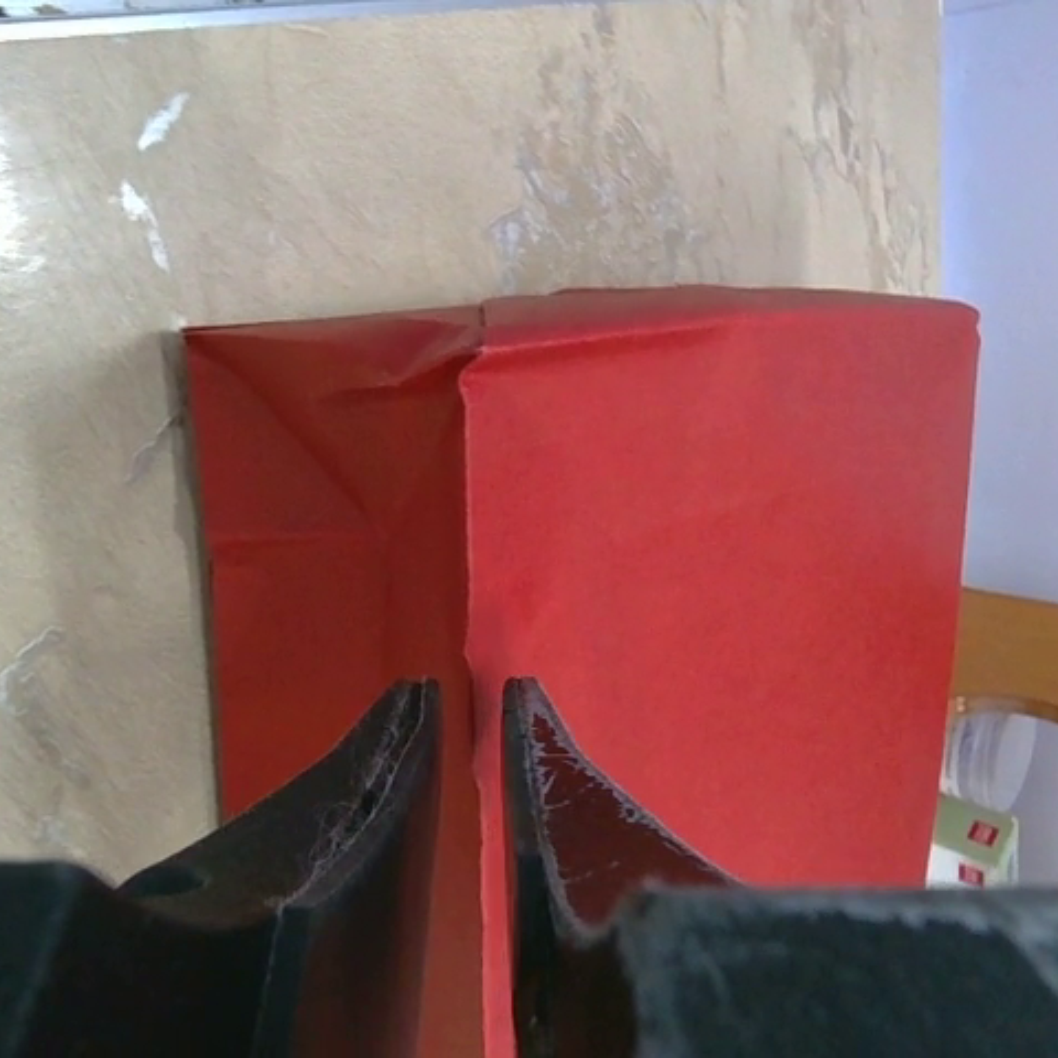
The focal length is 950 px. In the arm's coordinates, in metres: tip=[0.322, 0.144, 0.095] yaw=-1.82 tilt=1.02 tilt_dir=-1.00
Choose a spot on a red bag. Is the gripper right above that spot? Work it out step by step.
Red bag: at (598, 490)
Spot straight below the gripper: (222, 613)
Offset right in the image ≈ 0.031 m
Offset up in the image ≈ 0.029 m
Image right, in the arm's axes = (cos(yaw), sin(yaw)) = (cos(-1.82), sin(-1.82)) = (-0.247, -0.969)
Image up, in the arm's axes = (-sin(yaw), cos(yaw)) = (0.969, -0.247)
Move = offset right · image right + offset up · image up = 0.031 · (-0.247, -0.969) + 0.029 · (0.969, -0.247) = (0.020, -0.037) m
Goal = tip + move = (0.322, 0.144) + (0.020, -0.037) = (0.342, 0.107) m
Distance to move = √(0.020² + (-0.037)²) = 0.042 m
Lined up (within 0.02 m)? 0.042 ≥ 0.02, so no
